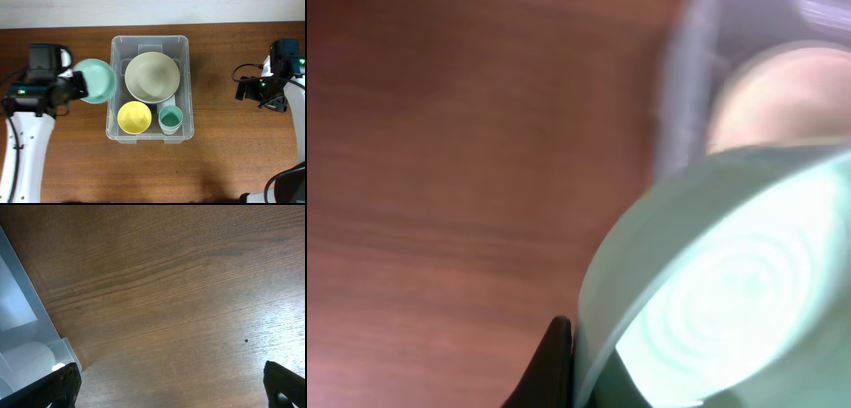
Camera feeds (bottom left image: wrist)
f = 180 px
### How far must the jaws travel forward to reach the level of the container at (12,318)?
17.7 cm

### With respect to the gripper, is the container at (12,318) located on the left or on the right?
Left

